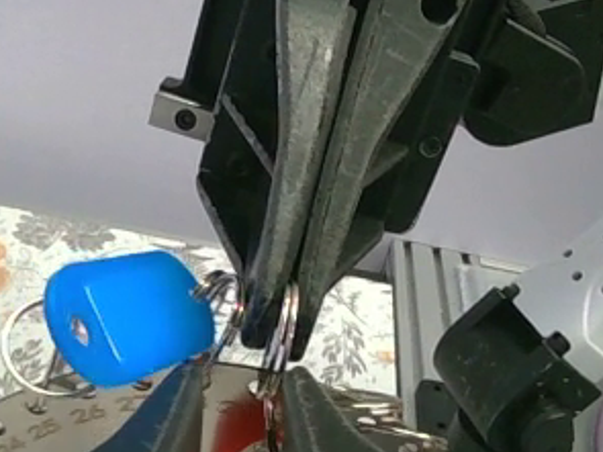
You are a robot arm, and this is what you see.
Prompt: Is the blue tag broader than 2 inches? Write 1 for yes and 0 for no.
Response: 0

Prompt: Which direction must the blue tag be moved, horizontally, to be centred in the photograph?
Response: right

